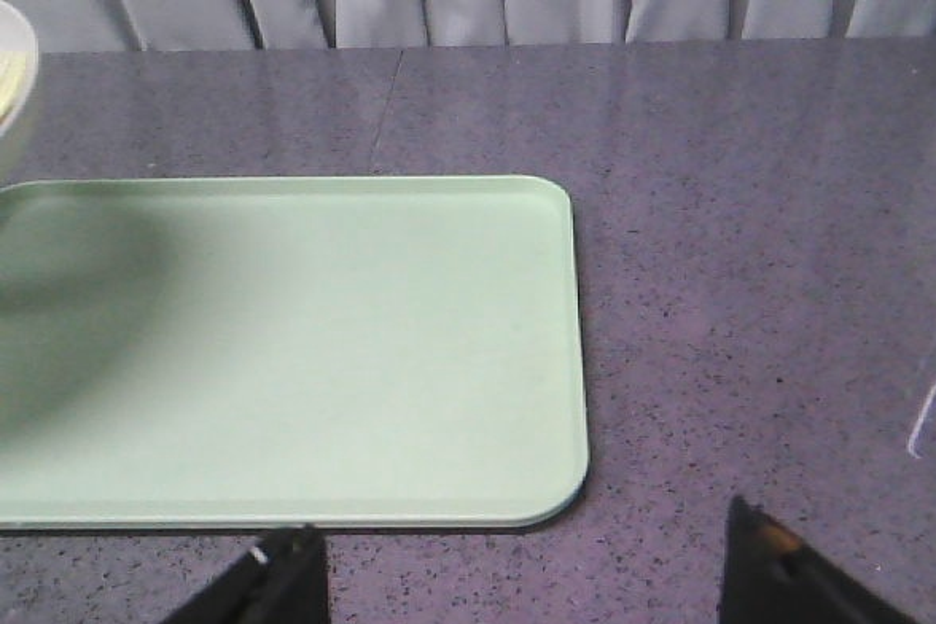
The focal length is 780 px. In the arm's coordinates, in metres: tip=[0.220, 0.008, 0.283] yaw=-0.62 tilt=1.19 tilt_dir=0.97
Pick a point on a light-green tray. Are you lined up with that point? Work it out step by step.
Light-green tray: at (242, 351)
Spot straight below the gripper: below the image
Offset right in the image ≈ -0.147 m
Offset up in the image ≈ 0.237 m
Image right, in the arm's axes = (cos(yaw), sin(yaw)) = (cos(-0.62), sin(-0.62)) = (0.814, -0.581)
Image up, in the arm's axes = (-sin(yaw), cos(yaw)) = (0.581, 0.814)
Move = offset right * image right + offset up * image up = -0.147 * (0.814, -0.581) + 0.237 * (0.581, 0.814) = (0.018, 0.278) m
Target = tip + move = (0.220, 0.008) + (0.018, 0.278) = (0.238, 0.286) m
Distance to move = sqrt(0.018^2 + 0.278^2) = 0.279 m
Lined up (within 0.02 m)? 0.279 >= 0.02, so no
